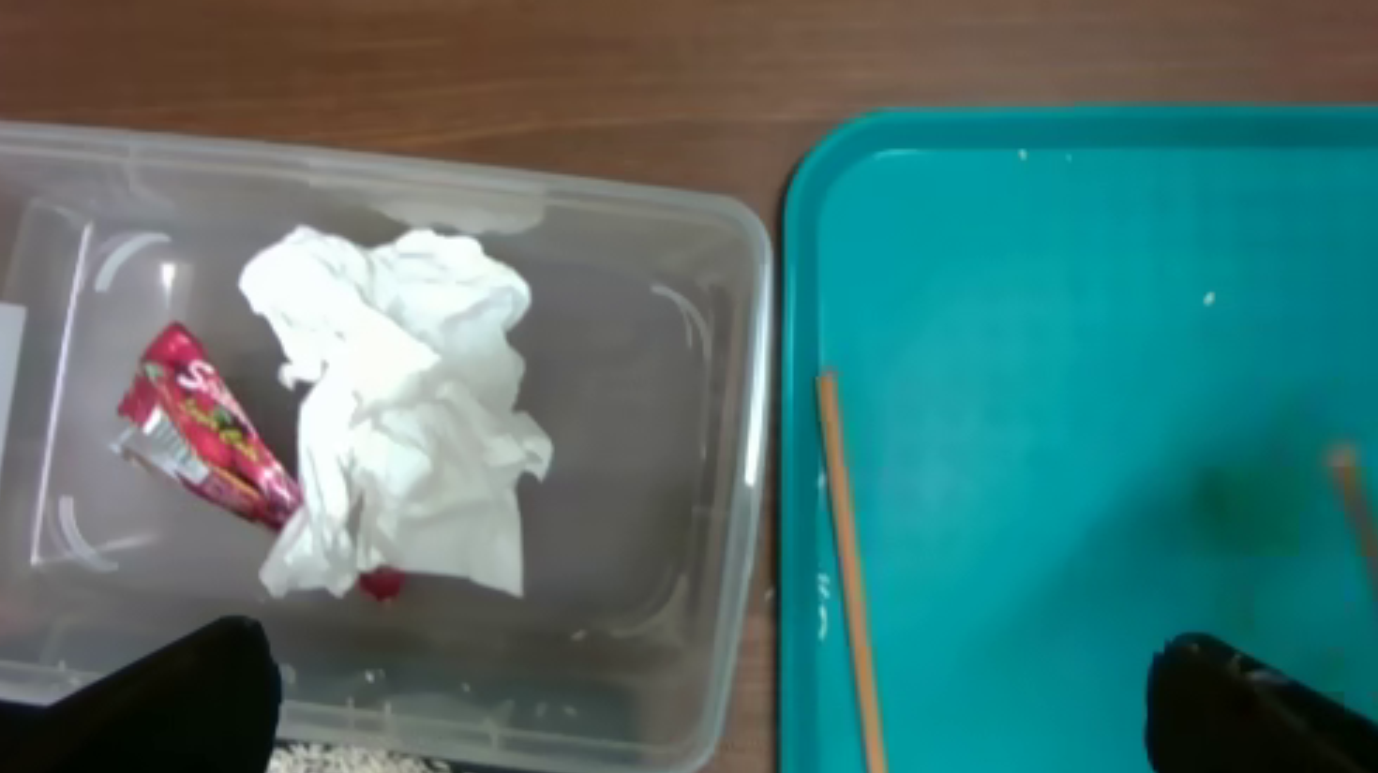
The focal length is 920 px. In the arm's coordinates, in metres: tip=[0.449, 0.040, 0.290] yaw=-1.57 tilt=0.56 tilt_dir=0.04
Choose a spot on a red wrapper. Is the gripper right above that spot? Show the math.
Red wrapper: at (187, 439)
Where the gripper would land: (730, 515)
Gap right in the image ≈ -0.212 m
Gap up in the image ≈ 0.021 m
Image right, in the arm's axes = (cos(yaw), sin(yaw)) = (cos(-1.57), sin(-1.57)) = (0.001, -1.000)
Image up, in the arm's axes = (-sin(yaw), cos(yaw)) = (1.000, 0.001)
Move = gap right × image right + gap up × image up = -0.212 × (0.001, -1.000) + 0.021 × (1.000, 0.001) = (0.021, 0.212) m
New position = tip + move = (0.449, 0.040) + (0.021, 0.212) = (0.470, 0.252) m
Distance to move = √(0.021² + 0.212²) = 0.213 m
Lined up (within 0.02 m)? 0.213 ≥ 0.02, so no
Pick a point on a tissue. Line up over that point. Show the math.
Tissue: at (392, 316)
Where the gripper would land: (730, 515)
Gap right in the image ≈ -0.130 m
Gap up in the image ≈ 0.070 m
Image right, in the arm's axes = (cos(yaw), sin(yaw)) = (cos(-1.57), sin(-1.57)) = (0.001, -1.000)
Image up, in the arm's axes = (-sin(yaw), cos(yaw)) = (1.000, 0.001)
Move = gap right × image right + gap up × image up = -0.130 × (0.001, -1.000) + 0.070 × (1.000, 0.001) = (0.070, 0.130) m
New position = tip + move = (0.449, 0.040) + (0.070, 0.130) = (0.519, 0.170) m
Distance to move = √(0.070² + 0.130²) = 0.148 m
Lined up before moving (within 0.02 m)? 0.148 ≥ 0.02, so no
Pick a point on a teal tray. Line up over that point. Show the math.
Teal tray: at (1123, 299)
Where the gripper would land: (730, 515)
Gap right in the image ≈ 0.165 m
Gap up in the image ≈ 0.084 m
Image right, in the arm's axes = (cos(yaw), sin(yaw)) = (cos(-1.57), sin(-1.57)) = (0.001, -1.000)
Image up, in the arm's axes = (-sin(yaw), cos(yaw)) = (1.000, 0.001)
Move = gap right × image right + gap up × image up = 0.165 × (0.001, -1.000) + 0.084 × (1.000, 0.001) = (0.084, -0.165) m
New position = tip + move = (0.449, 0.040) + (0.084, -0.165) = (0.533, -0.125) m
Distance to move = √(0.084² + (-0.165)²) = 0.185 m
Lined up before moving (within 0.02 m)? 0.185 ≥ 0.02, so no
